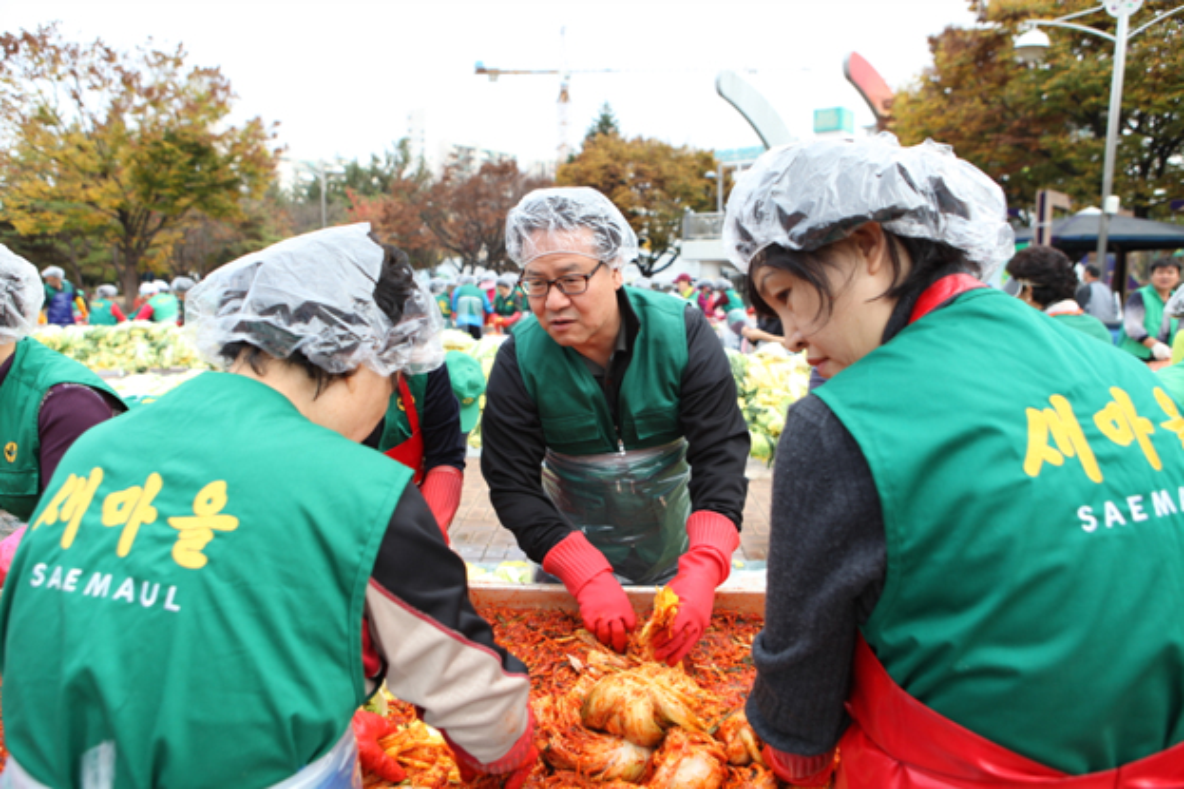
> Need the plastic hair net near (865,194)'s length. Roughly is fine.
Approximately 1ft.
